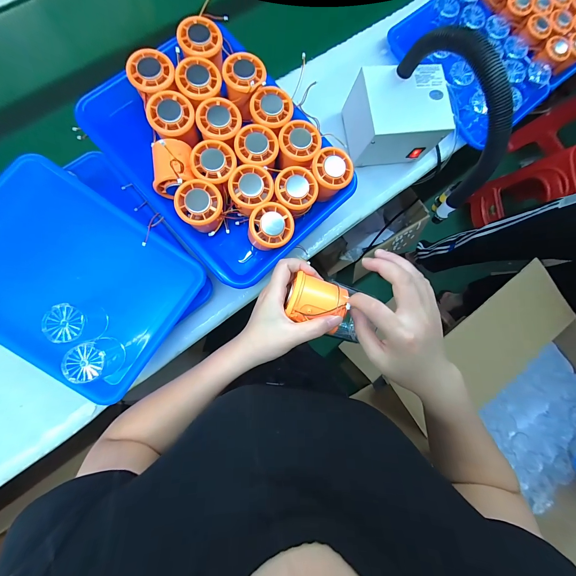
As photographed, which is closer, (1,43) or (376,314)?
(376,314)

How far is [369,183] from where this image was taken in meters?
0.563

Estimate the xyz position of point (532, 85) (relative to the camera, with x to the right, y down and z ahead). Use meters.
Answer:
(0.529, -0.437, 0.567)

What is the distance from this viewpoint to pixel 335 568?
0.490 feet

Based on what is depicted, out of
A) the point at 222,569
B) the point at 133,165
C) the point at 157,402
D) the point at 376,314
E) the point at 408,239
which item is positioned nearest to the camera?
the point at 222,569

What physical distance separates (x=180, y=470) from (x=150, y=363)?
0.339 metres

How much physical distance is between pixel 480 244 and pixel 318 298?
1.055m

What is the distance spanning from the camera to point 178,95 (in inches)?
13.11

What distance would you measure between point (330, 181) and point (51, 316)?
0.420 metres

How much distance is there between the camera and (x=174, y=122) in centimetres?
33.0

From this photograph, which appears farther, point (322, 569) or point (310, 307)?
point (310, 307)

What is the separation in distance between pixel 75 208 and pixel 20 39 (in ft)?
1.651

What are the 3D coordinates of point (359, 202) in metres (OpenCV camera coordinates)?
(0.150, -0.179, 0.552)

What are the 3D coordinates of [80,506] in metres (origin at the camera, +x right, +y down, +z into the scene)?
(-0.121, 0.127, 0.153)

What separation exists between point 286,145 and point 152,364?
42.2cm

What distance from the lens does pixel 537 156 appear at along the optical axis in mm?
1321

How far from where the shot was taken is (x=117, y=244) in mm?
452

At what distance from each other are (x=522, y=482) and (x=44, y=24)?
1593 millimetres

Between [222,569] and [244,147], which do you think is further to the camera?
[244,147]

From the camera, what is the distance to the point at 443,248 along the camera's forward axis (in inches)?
41.50

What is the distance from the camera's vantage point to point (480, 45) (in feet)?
1.144

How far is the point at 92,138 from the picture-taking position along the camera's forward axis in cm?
37.4

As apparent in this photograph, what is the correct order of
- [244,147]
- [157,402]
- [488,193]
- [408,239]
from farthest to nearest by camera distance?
[488,193] > [408,239] > [244,147] > [157,402]
